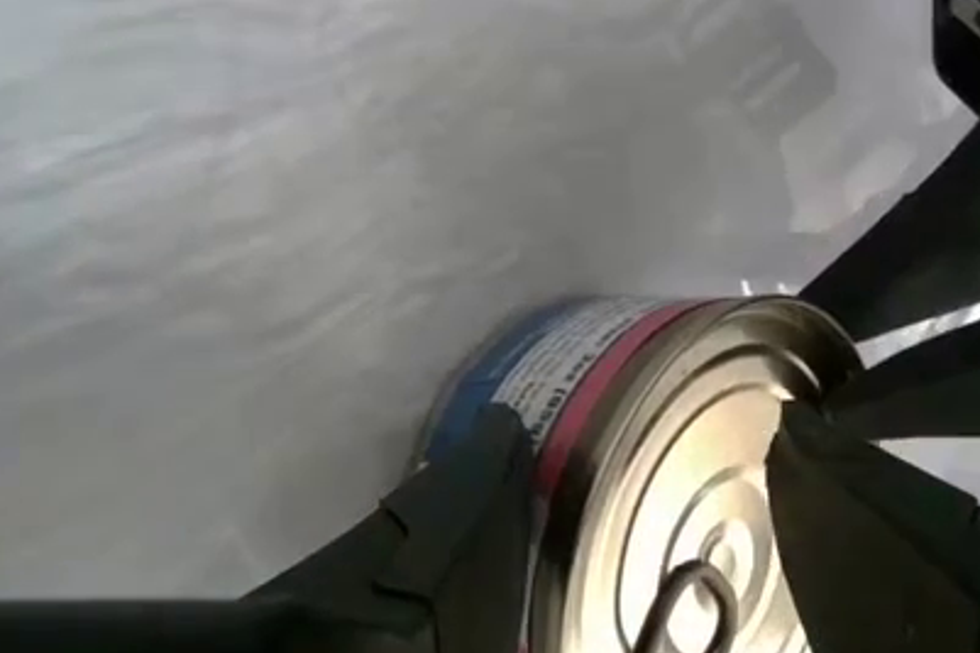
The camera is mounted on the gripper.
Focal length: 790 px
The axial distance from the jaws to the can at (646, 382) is 0.5 cm.
